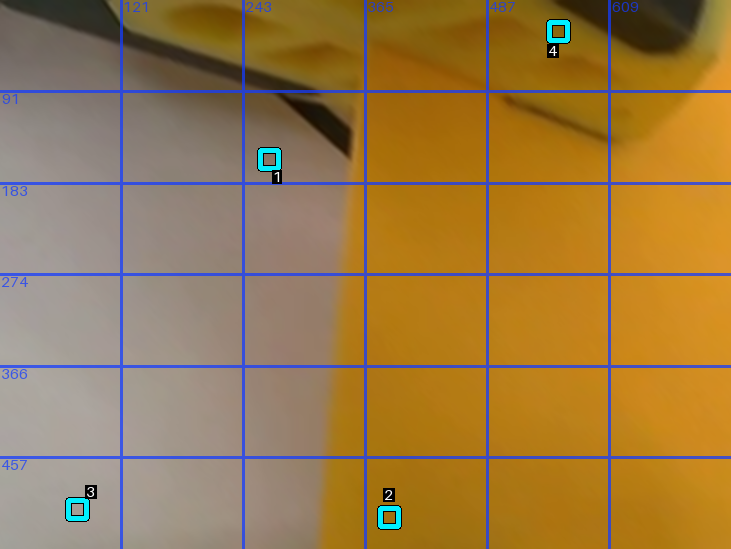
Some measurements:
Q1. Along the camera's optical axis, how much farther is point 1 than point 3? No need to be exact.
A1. It's 23 mm farther away.

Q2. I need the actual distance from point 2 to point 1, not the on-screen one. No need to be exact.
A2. The distance is about 54 mm.

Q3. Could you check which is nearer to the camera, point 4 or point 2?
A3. Point 4, it seems.

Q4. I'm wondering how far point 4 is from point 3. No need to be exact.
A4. Roughly 77 mm.

